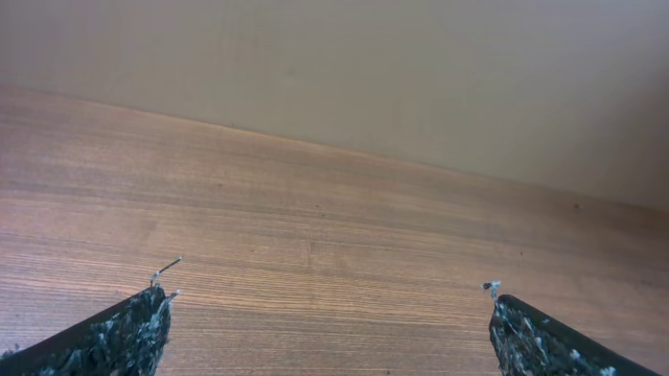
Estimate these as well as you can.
**What depth would a depth sensor at the camera report for point (97, 243)?**
31.0 cm from the camera.

**Point (125, 359) and point (525, 100): which of them is farther from the lens?**
My answer is point (525, 100).

**What's the depth to point (393, 89)?**
About 60.1 cm from the camera.

